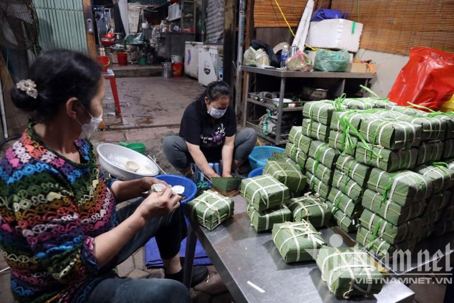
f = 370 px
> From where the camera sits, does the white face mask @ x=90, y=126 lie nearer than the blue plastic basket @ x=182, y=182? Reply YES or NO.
YES.
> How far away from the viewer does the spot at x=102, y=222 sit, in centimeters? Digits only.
112.6
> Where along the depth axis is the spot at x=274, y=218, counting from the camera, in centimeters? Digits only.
123.6
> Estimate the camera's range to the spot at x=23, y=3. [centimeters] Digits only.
255.3
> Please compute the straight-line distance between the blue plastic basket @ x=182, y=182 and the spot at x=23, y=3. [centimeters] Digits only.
176.7
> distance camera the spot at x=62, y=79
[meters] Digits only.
1.000
